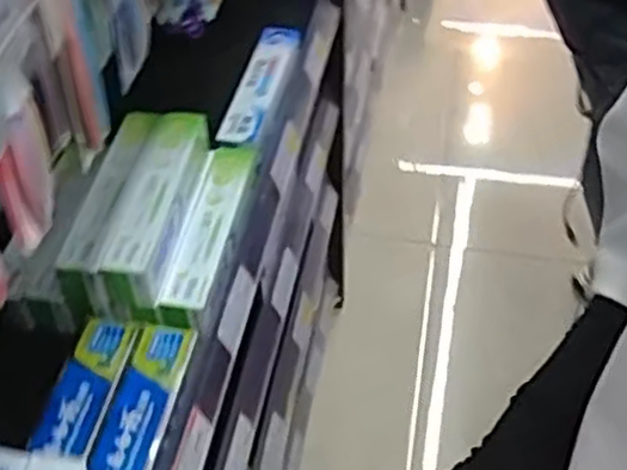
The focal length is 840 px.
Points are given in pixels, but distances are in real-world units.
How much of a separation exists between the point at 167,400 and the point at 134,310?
0.098 metres

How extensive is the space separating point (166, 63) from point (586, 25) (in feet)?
2.069

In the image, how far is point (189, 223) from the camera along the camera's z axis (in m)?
0.857

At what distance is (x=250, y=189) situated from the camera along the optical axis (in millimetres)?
932

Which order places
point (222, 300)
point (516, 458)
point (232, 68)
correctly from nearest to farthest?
point (516, 458) < point (222, 300) < point (232, 68)

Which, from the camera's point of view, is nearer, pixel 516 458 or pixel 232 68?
pixel 516 458

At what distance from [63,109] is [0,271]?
150 millimetres

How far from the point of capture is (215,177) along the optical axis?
919 millimetres

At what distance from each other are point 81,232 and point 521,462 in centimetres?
49.3

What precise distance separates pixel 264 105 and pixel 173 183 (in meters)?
0.189

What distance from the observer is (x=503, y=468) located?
45.0 centimetres

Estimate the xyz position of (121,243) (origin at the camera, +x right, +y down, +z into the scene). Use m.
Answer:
(-0.181, 0.008, 0.779)

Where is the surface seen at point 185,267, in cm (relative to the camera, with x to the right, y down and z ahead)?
(-12.7, 3.1, 82.7)

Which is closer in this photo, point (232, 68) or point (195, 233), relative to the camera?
point (195, 233)

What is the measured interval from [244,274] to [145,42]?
26.0 centimetres

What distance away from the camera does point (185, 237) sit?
84.8cm

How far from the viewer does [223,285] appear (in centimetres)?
85.6

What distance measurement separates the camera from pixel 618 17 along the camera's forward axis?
1200 mm

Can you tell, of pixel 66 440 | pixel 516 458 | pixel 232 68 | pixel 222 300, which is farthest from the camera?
pixel 232 68

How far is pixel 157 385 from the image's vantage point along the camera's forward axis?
0.749m

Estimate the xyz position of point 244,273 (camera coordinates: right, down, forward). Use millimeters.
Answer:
(-74, 39, 878)

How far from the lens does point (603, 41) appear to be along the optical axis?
121.4cm
